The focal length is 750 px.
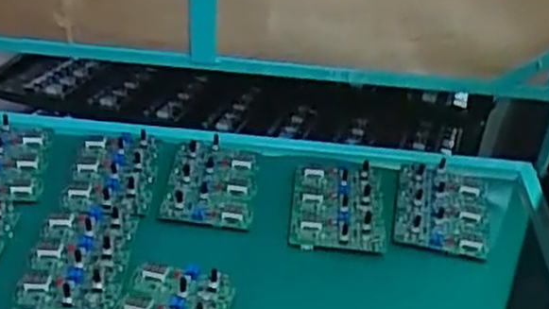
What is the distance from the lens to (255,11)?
33.44 inches

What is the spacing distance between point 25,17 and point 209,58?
21.7cm

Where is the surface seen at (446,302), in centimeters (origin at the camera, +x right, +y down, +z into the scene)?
(17.4, 15.1, 76.7)

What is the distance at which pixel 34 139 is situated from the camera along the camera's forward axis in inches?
36.43

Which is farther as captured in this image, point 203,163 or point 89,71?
point 89,71

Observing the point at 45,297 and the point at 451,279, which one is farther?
the point at 451,279

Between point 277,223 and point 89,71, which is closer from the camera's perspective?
point 277,223

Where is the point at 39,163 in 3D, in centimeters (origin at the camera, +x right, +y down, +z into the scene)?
(-28.5, 1.0, 89.7)

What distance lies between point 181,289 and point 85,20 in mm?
357

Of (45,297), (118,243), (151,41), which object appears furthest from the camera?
(151,41)

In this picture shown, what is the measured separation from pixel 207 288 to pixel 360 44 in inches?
13.00

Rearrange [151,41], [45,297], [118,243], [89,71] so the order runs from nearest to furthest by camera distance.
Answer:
1. [45,297]
2. [118,243]
3. [151,41]
4. [89,71]

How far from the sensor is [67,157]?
0.907 meters

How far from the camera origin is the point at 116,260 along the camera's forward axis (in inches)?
30.03

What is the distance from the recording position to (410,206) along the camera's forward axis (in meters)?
0.864

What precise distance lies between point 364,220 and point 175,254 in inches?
8.37

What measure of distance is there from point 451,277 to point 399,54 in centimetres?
25.7

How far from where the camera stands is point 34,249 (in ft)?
2.508

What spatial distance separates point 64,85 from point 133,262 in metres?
0.653

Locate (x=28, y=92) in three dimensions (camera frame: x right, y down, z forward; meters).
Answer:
(-0.434, -0.110, 1.312)

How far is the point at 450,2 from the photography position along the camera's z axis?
816mm

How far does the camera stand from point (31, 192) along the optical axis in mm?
847

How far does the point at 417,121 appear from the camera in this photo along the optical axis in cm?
124.7
